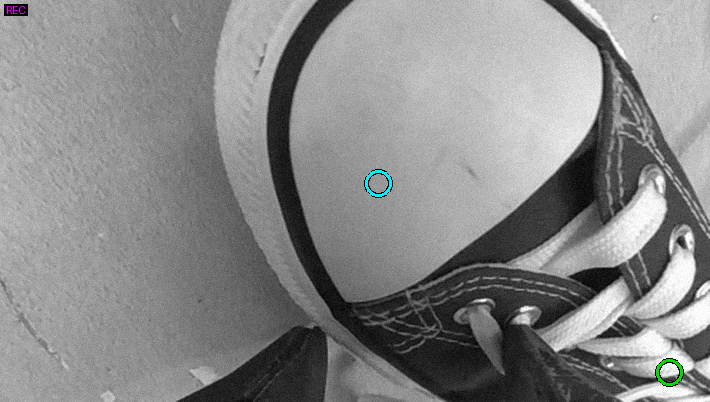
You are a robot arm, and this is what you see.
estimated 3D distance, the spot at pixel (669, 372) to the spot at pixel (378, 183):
8.5 cm
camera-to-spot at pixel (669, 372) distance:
13.4 cm
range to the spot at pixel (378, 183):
11.1 cm
